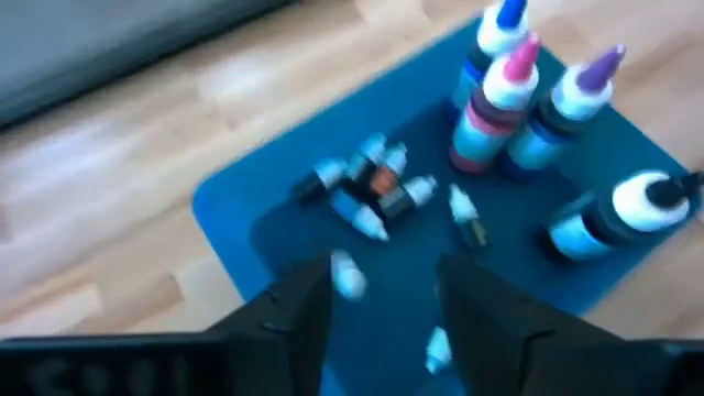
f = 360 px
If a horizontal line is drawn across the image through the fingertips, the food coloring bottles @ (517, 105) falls above it.
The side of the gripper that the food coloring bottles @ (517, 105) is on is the right.
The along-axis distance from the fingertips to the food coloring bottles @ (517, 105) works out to 115 millimeters.
